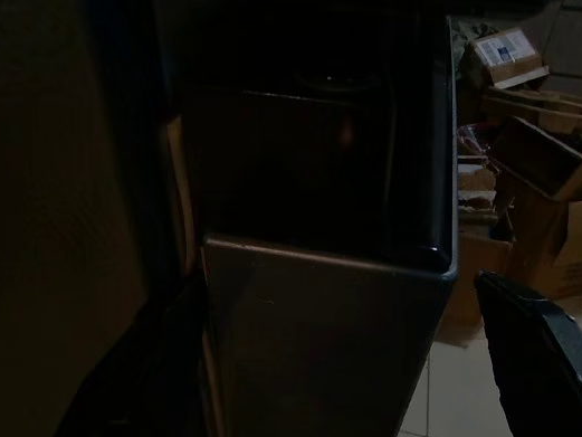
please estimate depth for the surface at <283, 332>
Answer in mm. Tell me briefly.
About 110 mm.
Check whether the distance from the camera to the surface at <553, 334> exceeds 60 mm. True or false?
true
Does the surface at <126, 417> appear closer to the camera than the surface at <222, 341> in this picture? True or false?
true
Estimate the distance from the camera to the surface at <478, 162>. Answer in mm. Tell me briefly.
Depth: 953 mm.
